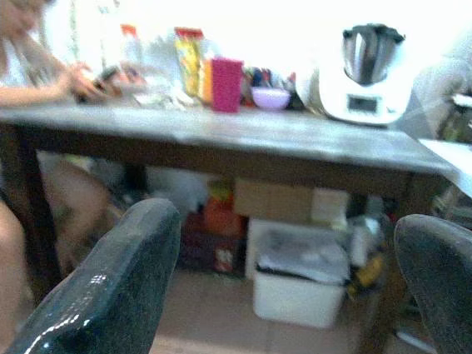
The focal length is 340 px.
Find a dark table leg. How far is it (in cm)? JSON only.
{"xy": [25, 191], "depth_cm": 91.1}
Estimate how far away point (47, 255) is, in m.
1.01
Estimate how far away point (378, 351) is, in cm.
96.4
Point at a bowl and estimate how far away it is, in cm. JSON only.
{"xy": [267, 97], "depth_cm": 116.8}
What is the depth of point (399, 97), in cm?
106.4
